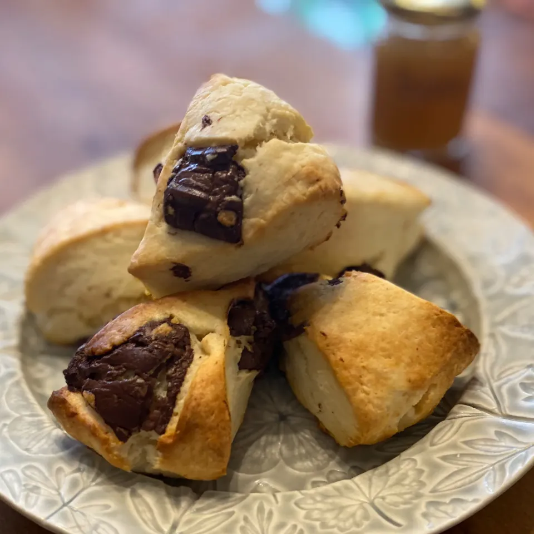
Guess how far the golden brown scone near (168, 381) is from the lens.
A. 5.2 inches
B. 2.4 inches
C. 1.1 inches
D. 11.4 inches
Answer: D
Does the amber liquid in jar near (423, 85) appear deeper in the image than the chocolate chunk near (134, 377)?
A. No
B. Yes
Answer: B
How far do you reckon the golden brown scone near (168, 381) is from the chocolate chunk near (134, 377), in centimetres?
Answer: 1.1 centimetres.
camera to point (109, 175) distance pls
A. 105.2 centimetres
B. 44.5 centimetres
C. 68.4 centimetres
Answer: B
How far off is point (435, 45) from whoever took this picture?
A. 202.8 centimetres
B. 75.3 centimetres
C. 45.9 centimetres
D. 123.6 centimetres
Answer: C
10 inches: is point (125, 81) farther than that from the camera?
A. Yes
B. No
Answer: A
